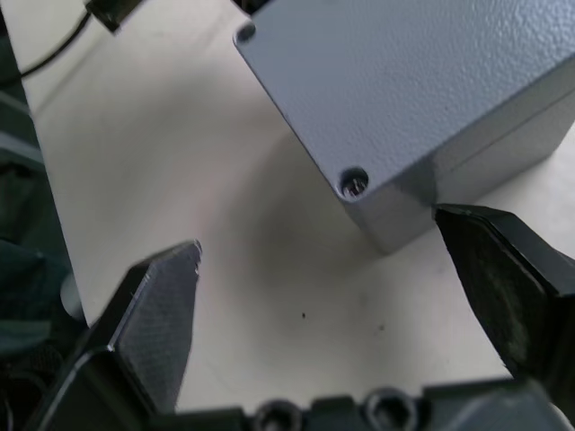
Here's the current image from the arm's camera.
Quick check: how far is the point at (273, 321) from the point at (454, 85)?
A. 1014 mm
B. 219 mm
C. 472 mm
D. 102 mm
D
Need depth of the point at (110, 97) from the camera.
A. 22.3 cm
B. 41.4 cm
A
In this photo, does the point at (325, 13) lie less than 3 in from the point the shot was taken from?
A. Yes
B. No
B
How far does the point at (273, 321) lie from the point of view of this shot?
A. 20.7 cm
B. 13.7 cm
B
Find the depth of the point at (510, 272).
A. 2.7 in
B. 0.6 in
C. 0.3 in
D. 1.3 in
A
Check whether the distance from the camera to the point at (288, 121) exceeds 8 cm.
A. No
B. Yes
B
